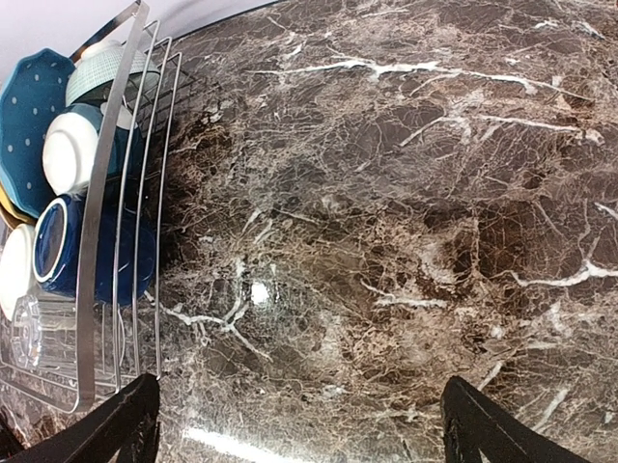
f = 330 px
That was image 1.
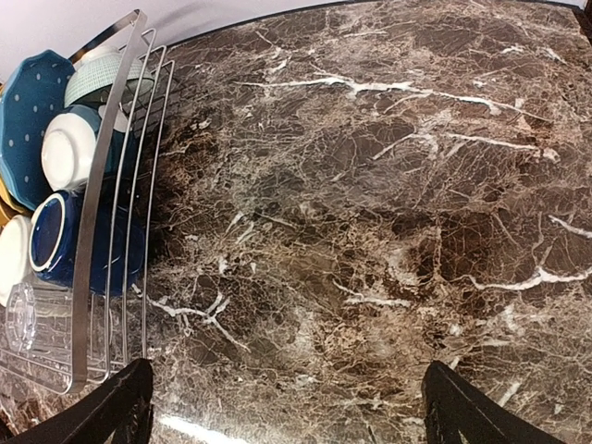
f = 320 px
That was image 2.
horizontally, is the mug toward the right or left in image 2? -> left
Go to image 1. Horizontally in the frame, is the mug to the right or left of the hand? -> left
